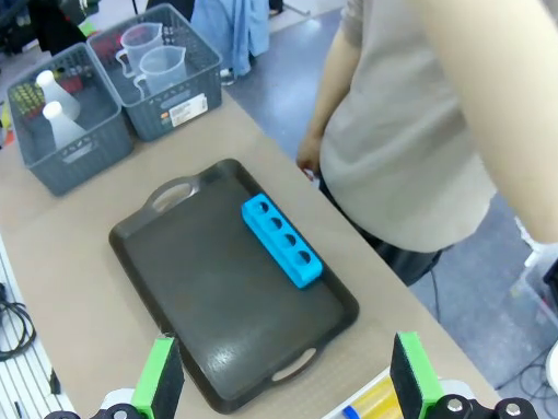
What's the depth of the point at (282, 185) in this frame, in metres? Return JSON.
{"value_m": 0.763}
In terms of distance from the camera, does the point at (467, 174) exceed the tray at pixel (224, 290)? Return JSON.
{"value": false}
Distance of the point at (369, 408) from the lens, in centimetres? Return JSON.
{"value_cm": 56.2}
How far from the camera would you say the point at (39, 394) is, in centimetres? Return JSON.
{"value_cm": 67.7}
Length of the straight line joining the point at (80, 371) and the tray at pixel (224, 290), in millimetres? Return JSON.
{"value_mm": 297}
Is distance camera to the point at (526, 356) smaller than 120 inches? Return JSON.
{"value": true}
